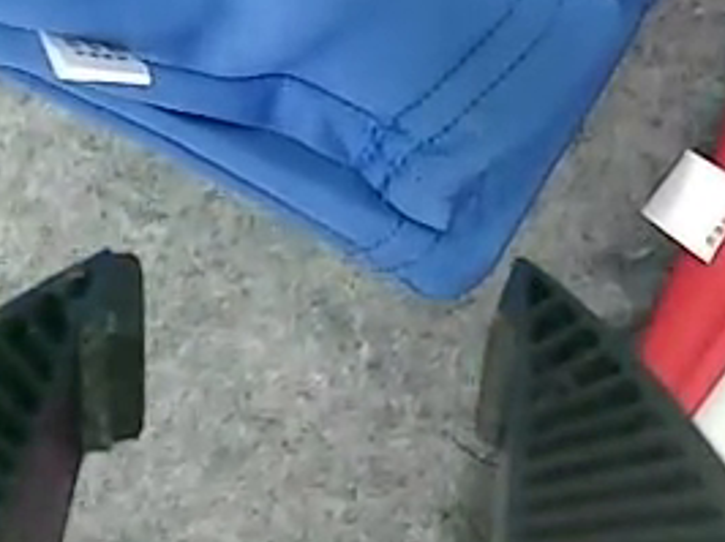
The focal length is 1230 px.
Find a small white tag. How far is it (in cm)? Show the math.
Location: (690, 208)
Edges: (673, 238), (722, 166)
Size in pixels = √((722 − 673)² + (238 − 166)²) = 87 px
True size ≈ 1.5 cm
Distance = focal length × true size / size in pixels = 1230 × 1.5 / 87 = 21.2 cm
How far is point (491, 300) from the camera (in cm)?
23.1
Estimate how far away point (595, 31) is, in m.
0.192
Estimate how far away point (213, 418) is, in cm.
23.4
